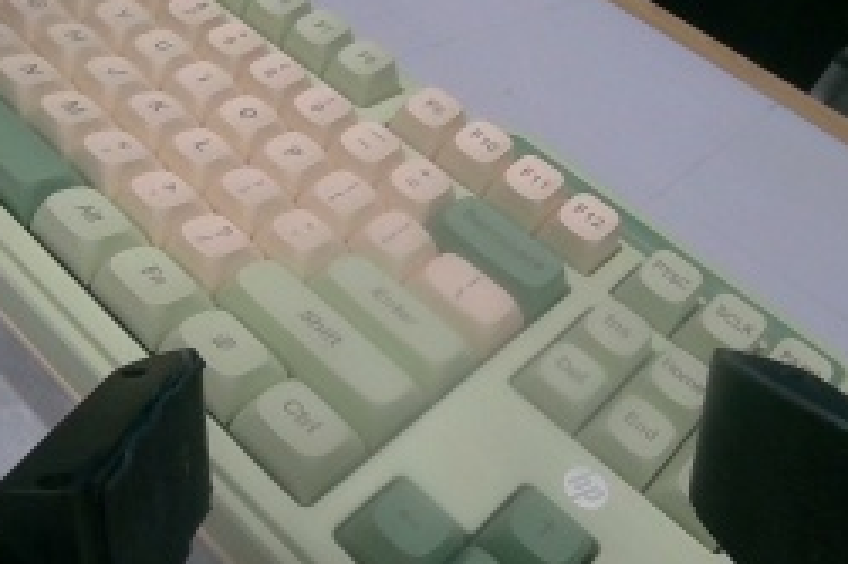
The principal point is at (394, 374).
1. Can you work out the 3D position of the Ctrl key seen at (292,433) relative to the camera? Please use x right, y down, z forward and give the numbers in metres.
(-0.019, 0.011, 0.141)
2. Tell me the x, y and z of the space bar as seen from the camera, in metres, with x right, y down, z forward.
(-0.091, -0.052, 0.171)
